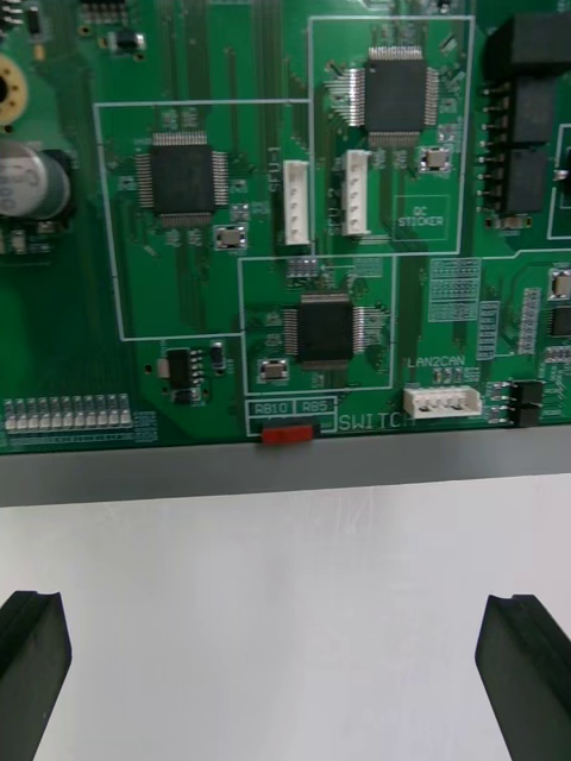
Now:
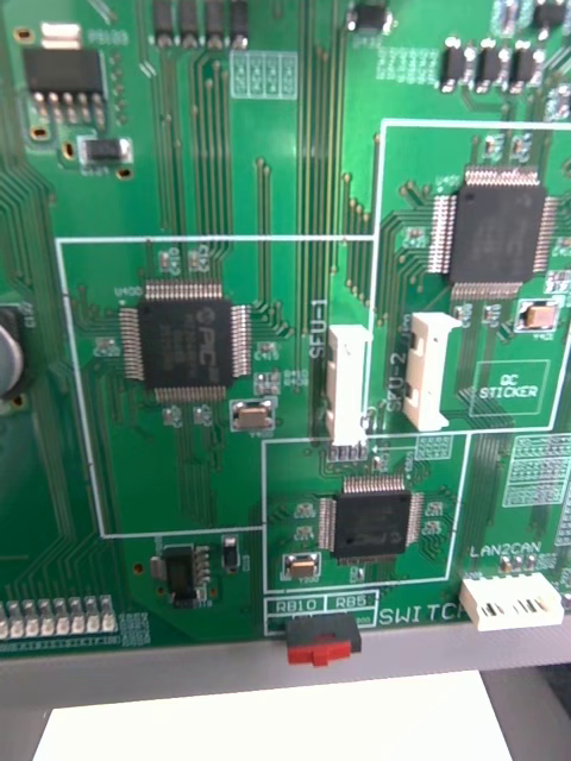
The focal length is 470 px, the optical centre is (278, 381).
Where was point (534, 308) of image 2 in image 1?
[431, 153]
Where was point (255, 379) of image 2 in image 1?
[231, 209]
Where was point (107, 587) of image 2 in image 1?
[125, 386]
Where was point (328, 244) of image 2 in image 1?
[278, 105]
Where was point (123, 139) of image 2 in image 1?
[138, 34]
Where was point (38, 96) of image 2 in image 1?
[85, 6]
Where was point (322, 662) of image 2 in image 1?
[288, 443]
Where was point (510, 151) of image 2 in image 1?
[400, 36]
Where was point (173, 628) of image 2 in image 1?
[175, 427]
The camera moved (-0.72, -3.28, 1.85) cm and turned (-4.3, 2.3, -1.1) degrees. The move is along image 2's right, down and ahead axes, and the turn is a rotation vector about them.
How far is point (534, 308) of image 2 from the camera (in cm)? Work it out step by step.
In image 1: (431, 153)
Lens distortion: small
Corrected for the turn = (431, 153) rotated by (4.3, -2.3, 1.1) degrees = (421, 114)
Disparity in y = 114 − 308 = -194 px
Pixels from centre = 114 − 381 = -267 px
Depth = (focal length × move down − pixels from centre × move ahead) / disparity = (470 × (-3.28) − (-267) × 1.85) / (-194) = (-1541.6 − (-493.95)) / (-194) = -1047.65 / (-194) = 5.4 cm
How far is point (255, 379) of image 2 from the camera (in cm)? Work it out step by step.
In image 1: (231, 209)
Lens distortion: small
Corrected for the turn = (231, 209) rotated by (4.3, -2.3, 1.1) degrees = (214, 166)
Disparity in y = 166 − 379 = -213 px
Pixels from centre = 166 − 381 = -215 px
Depth = (focal length × move down − pixels from centre × move ahead) / disparity = (470 × (-3.28) − (-215) × 1.85) / (-213) = (-1541.6 − (-397.75)) / (-213) = -1143.85 / (-213) = 5.4 cm
